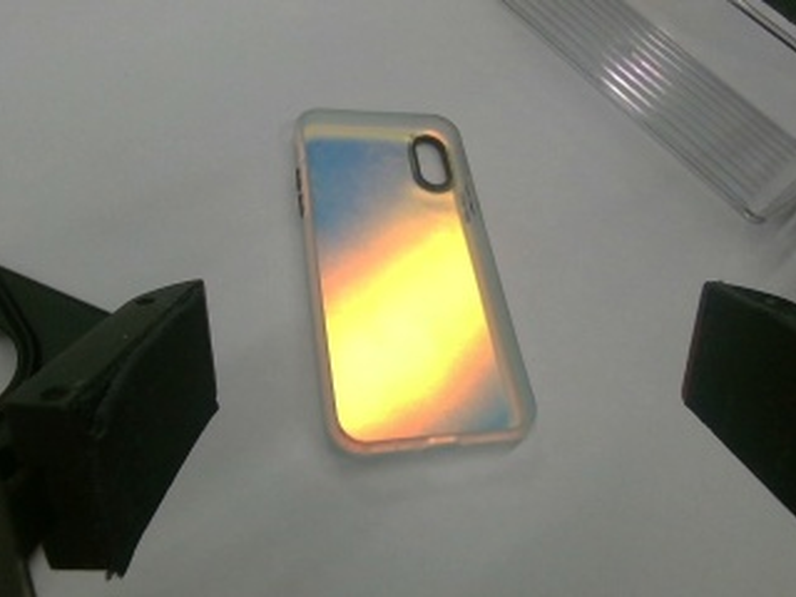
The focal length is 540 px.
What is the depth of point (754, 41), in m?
0.369
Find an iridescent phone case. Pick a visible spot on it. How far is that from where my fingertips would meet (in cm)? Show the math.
Where the fingertips would meet: at (442, 329), depth ≈ 11.2 cm
Iridescent phone case: at (424, 376), depth ≈ 19.2 cm
Ahead = object depth − fingertip depth = 19.2 − 11.2 = 8.0 cm
Right of the fingertips ≈ 0.1 cm
Down from the fingertips ≈ 2.2 cm
Distance = √(ahead² + right² + down²) = √(8.0² + 0.1² + 2.2²) = 8.3 cm
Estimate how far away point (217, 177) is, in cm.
21.3
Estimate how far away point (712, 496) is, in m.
0.196
